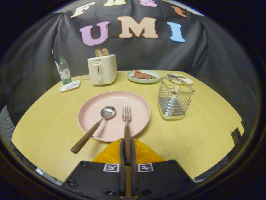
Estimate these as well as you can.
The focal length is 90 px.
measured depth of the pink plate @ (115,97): 13.4 in.
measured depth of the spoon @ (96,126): 7.4 in.
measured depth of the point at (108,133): 7.9 in.
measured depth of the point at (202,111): 10.6 in.
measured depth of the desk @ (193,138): 6.9 in.
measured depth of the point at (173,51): 27.0 in.
